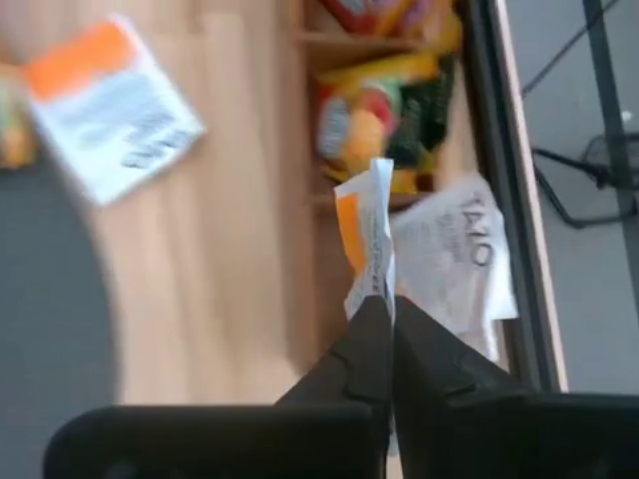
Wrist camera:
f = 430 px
### What distance separates point column 145, row 148 from the camera in cm?
It's roughly 22.7 centimetres from the lens.

### Am I right that point column 424, row 89 is closer to the camera than point column 595, row 120, or not?
Yes

### Please report the distance between the lens and point column 443, row 131. Answer in cm.
Looks like 18.4 centimetres.

### Can you estimate how far point column 443, row 131 is from point column 424, row 89 in cm?
Around 2.4 centimetres, point to point.

